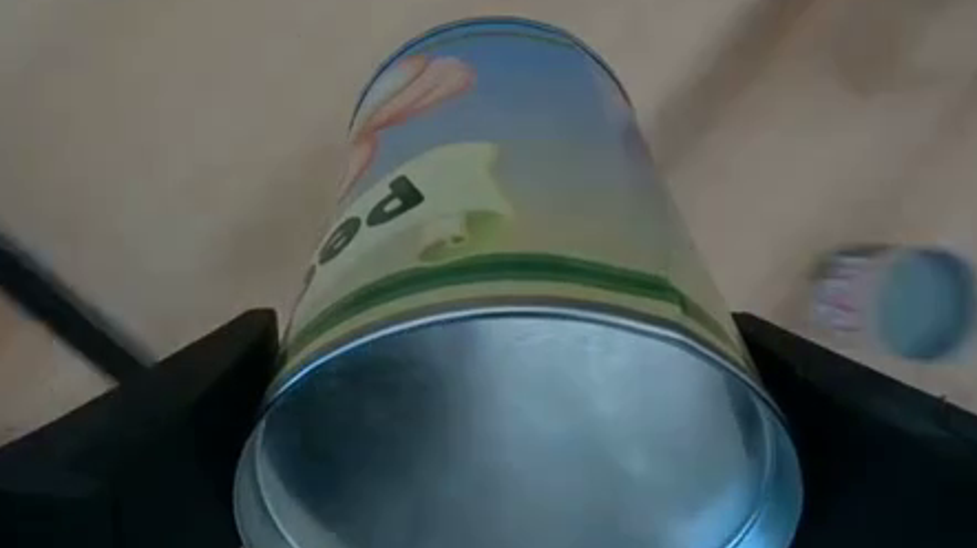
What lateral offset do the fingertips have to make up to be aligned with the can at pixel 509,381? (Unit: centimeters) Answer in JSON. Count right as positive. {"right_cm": -0.2}
